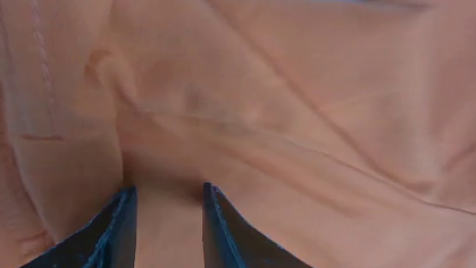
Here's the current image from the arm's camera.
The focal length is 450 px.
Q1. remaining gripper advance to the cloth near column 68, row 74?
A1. Estimated 15 millimeters.

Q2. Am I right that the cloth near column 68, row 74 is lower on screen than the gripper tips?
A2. No.

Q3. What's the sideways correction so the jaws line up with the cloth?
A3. Around 28 millimeters left.

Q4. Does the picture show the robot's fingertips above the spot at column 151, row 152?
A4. No.

